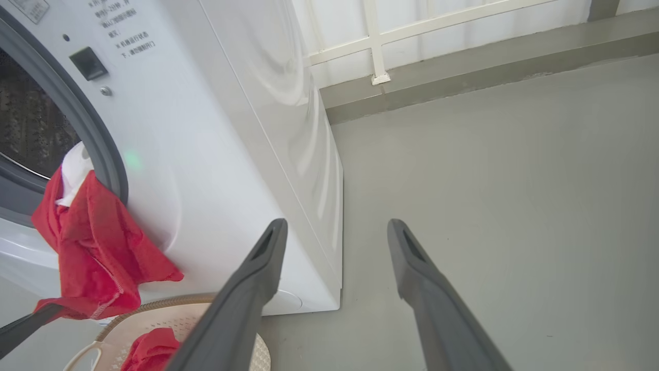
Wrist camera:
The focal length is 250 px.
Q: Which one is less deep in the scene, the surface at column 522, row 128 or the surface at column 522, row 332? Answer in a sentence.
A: Pretty sure it's the surface at column 522, row 332.
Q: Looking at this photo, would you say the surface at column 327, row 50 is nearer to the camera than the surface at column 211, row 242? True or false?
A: false
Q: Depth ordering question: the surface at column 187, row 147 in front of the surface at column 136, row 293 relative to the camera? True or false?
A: true
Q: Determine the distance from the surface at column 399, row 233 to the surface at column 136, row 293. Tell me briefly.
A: Just about 376 millimeters.
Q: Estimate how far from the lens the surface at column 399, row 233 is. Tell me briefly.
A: Close to 95 millimeters.
